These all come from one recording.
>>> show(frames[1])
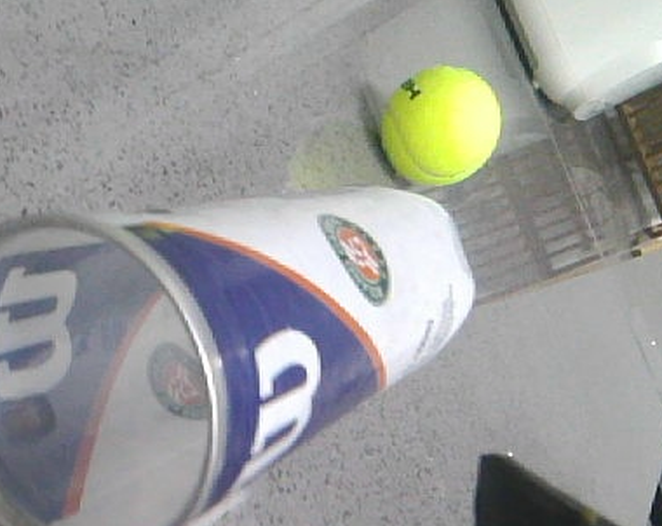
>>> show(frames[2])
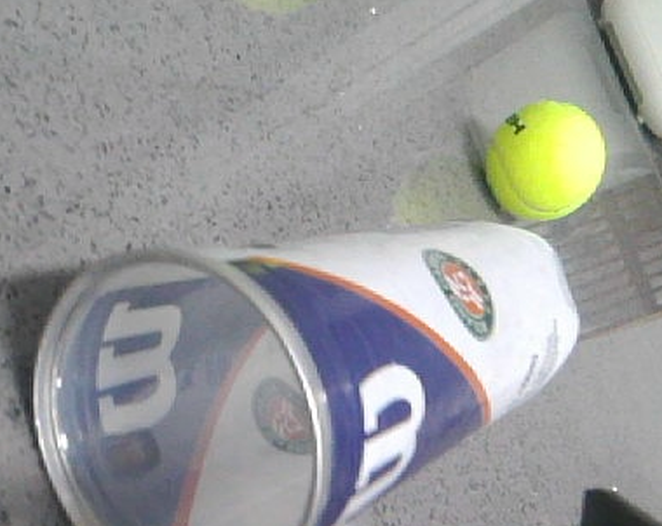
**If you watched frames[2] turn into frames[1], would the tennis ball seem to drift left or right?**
Left

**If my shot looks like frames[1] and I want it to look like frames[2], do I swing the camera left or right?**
Left

